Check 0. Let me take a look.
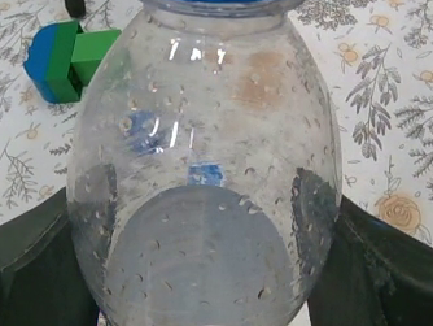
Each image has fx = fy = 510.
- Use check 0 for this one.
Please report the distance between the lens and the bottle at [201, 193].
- 8.8 centimetres.
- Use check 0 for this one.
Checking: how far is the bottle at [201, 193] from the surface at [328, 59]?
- 34.6 centimetres.
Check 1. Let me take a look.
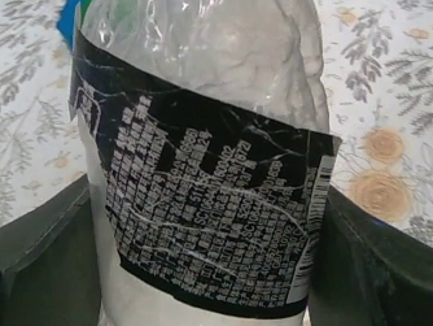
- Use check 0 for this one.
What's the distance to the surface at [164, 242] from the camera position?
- 9.2 centimetres.
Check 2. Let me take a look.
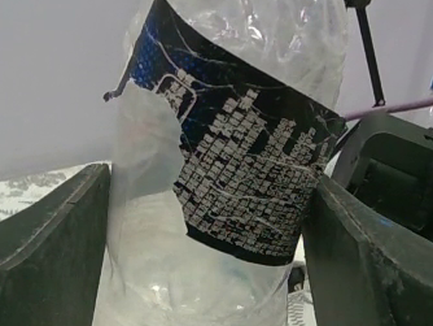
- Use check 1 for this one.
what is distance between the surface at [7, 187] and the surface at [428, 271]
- 38.2 centimetres.
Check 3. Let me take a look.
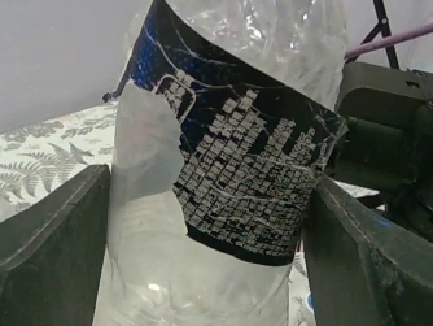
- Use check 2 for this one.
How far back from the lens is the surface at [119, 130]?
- 12.1 centimetres.
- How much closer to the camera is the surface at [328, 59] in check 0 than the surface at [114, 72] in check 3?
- 36.5 centimetres.
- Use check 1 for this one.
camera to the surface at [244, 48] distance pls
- 9.2 centimetres.
